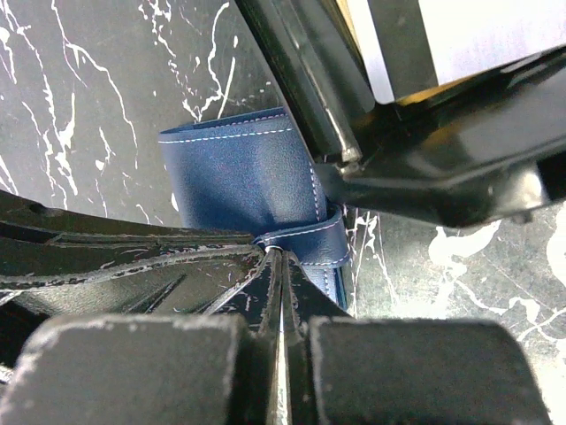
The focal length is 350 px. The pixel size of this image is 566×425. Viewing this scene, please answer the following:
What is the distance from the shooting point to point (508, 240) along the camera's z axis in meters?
0.129

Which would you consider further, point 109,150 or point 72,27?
point 109,150

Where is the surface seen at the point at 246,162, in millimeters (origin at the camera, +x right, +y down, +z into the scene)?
(-16, -22, 140)

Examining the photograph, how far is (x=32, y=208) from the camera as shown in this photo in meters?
0.112

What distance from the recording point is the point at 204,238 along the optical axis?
135 mm

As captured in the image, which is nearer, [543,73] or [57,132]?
[543,73]

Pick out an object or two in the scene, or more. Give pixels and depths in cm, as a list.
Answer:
- card holder [234,168]: 14.3 cm

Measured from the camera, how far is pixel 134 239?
0.395 ft

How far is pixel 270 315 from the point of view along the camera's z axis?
0.270ft

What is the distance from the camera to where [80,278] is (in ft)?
0.321

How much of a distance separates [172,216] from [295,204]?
0.086 m

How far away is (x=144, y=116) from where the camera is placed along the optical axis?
0.559 ft

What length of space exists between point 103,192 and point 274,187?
124 millimetres

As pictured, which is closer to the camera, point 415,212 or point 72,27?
point 415,212

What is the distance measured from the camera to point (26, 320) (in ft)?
0.338

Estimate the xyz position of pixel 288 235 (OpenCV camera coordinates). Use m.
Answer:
(0.001, 0.008, 0.141)

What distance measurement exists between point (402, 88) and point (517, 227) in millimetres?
69

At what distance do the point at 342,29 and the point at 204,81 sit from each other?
7.1cm
